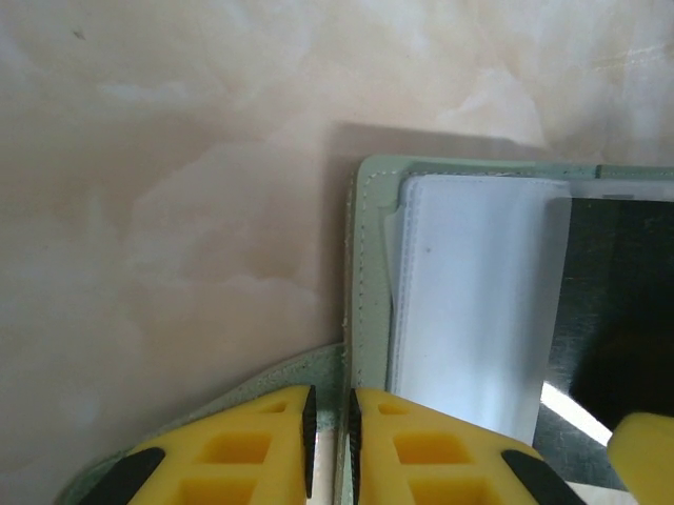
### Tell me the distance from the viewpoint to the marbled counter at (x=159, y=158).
7.1 centimeters

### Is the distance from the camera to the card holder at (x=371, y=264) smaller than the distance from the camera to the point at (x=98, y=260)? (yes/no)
no

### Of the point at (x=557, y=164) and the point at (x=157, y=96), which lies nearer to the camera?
the point at (x=157, y=96)

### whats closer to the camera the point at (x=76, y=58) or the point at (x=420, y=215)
the point at (x=76, y=58)

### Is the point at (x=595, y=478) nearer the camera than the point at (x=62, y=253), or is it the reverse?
the point at (x=62, y=253)

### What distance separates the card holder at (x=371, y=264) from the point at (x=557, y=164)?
7.3 centimeters

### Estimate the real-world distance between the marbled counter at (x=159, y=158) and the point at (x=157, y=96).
1.0 centimeters

